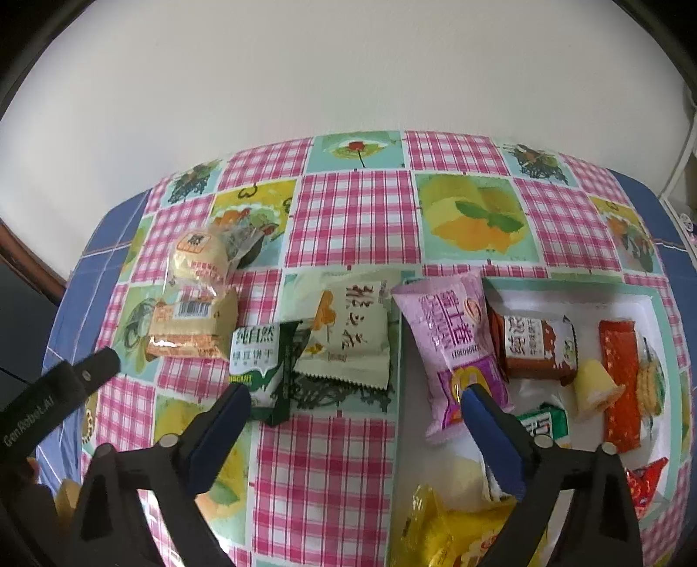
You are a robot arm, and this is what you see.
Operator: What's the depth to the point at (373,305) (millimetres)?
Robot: It's about 191 millimetres away.
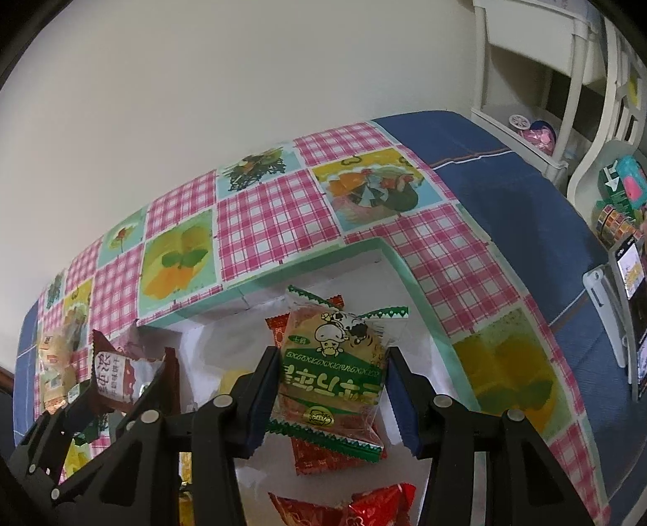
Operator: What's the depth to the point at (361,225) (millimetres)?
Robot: It's about 243 millimetres away.
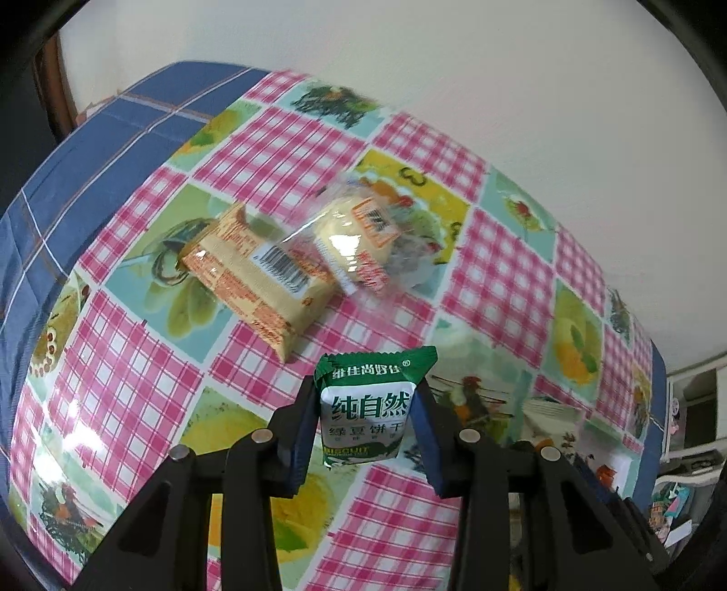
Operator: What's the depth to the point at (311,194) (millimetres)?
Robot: It's about 215 millimetres away.
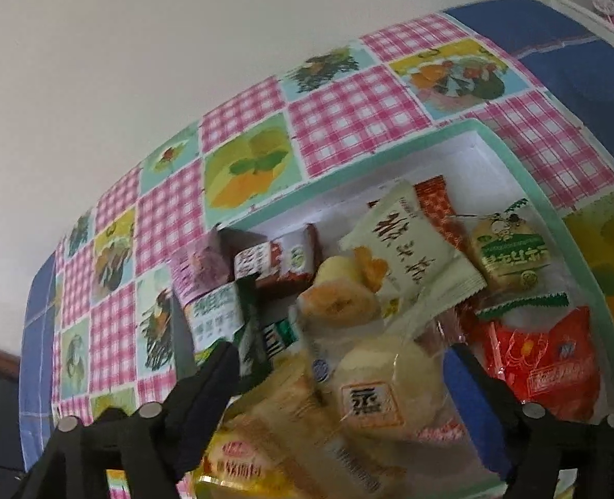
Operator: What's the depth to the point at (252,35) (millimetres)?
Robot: It's about 346 millimetres away.
